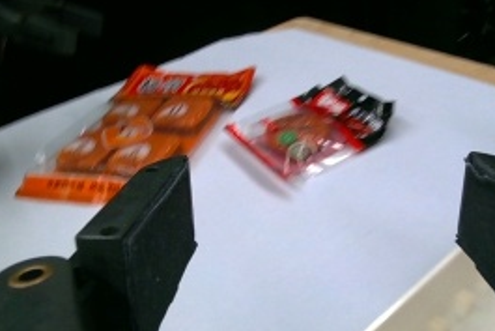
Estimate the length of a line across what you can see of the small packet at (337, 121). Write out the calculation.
Actual size ≈ 14.5 cm
Opposite edges: (256, 156), (385, 101)
Size in the image = √((385 − 256)² + (156 − 101)²) = 140 px
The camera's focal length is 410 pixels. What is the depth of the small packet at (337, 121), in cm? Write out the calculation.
Distance from the camera = focal length × actual size ÷ size in the image = 410 × 14.5 ÷ 140 = 42.5 cm
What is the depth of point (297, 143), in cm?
37.9
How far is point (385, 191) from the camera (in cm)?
34.1
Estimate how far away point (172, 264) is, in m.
0.09
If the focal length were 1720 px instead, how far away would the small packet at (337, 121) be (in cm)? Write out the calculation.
Distance from the camera = focal length × actual size ÷ size in the image = 1720 × 14.5 ÷ 140 = 178.1 cm
